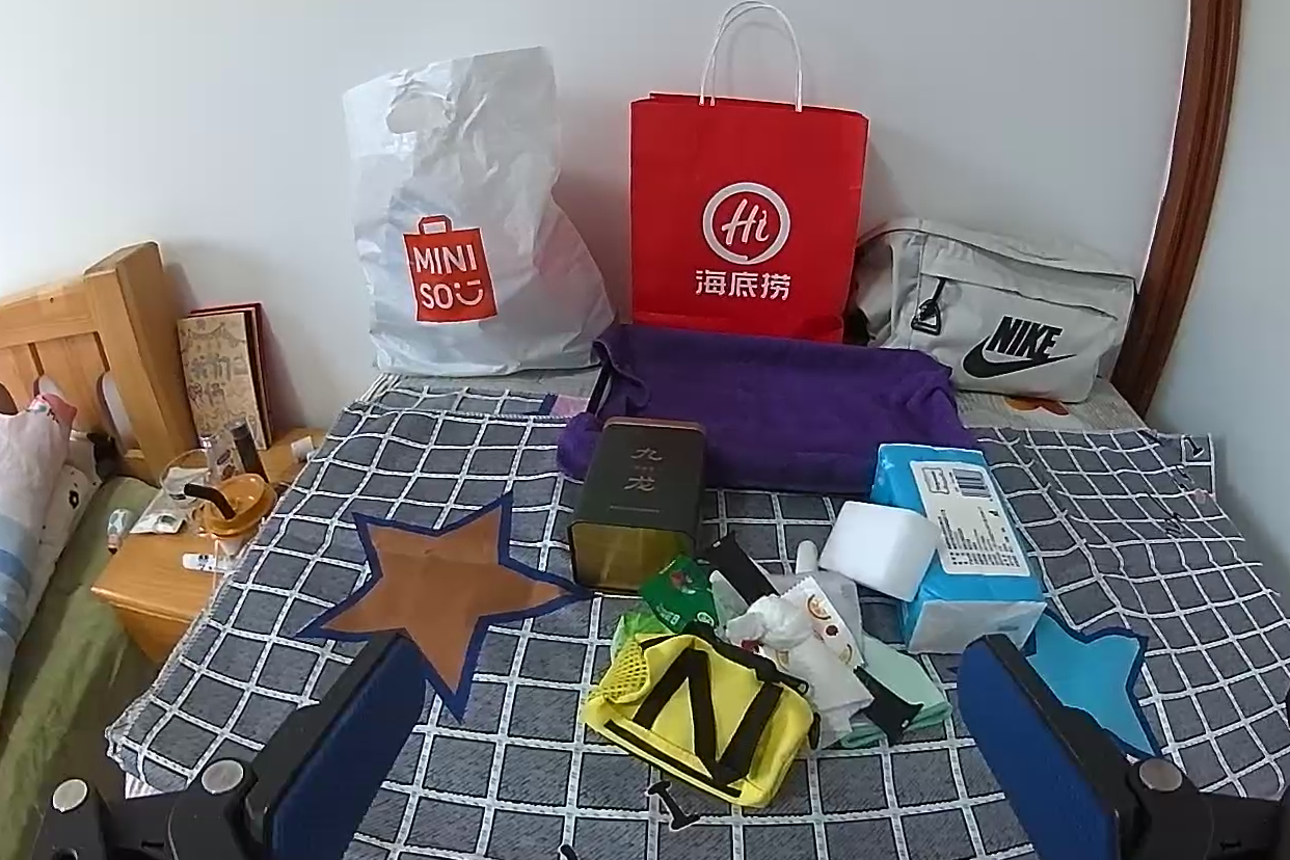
Of the white sponge block located at (879, 543) and the Miniso plastic bag located at (481, 276), the larger object in real life is the Miniso plastic bag.
Left/right direction to push the purple towel located at (804, 417) to the Miniso plastic bag located at (481, 276): left.
To bring the brown star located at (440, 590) to the horizontal middle of the image, push it to the right.
The side of the image the brown star must move toward to reach the green packet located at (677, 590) is the right.
the white sponge block located at (879, 543) is the destination; in depth from the camera, the grey Nike bag located at (1023, 318) goes closer
To get to the spot where the grey Nike bag located at (1023, 318) is, the purple towel located at (804, 417) should go, by the camera's axes, 25.5 centimetres to the right, 11.4 centimetres up and 2.5 centimetres forward.
toward the green packet, the camera-relative depth direction for the grey Nike bag located at (1023, 318): closer
